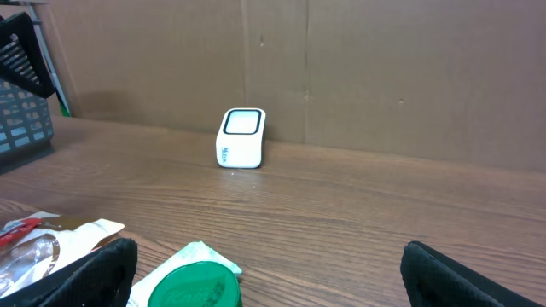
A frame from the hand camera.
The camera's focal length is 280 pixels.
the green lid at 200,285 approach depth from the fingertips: 7.6 centimeters
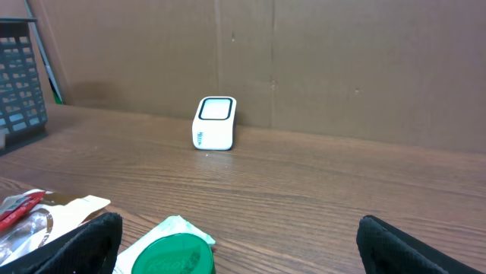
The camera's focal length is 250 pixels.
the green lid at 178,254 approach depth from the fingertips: 7.6 centimeters
